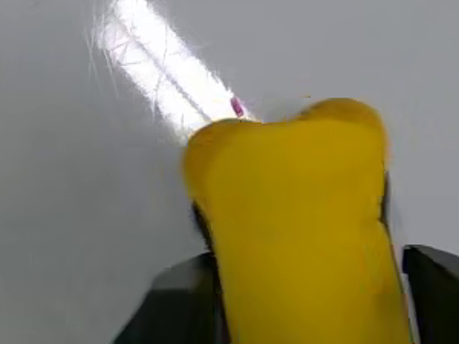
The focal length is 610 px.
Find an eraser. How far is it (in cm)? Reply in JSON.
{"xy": [317, 314], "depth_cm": 9.8}
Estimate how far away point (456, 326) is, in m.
0.081
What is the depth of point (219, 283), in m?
0.105
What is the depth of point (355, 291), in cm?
10.0
